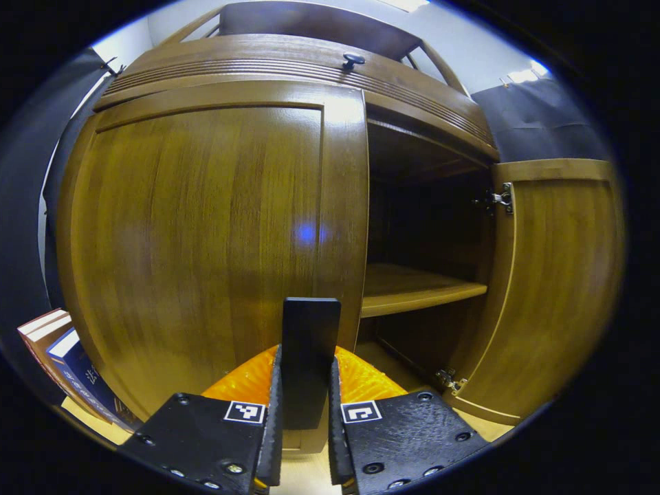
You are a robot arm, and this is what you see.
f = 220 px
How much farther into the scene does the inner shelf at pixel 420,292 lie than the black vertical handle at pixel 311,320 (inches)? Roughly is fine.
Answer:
6 inches
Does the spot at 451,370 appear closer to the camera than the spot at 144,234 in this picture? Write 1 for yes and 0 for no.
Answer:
0
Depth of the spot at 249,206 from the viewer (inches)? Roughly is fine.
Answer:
5 inches
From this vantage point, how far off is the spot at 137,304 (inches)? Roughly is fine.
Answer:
4 inches
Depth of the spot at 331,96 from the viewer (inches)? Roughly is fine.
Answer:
5 inches
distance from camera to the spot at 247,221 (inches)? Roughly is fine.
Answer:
5 inches
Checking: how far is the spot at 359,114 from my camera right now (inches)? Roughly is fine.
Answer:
5 inches
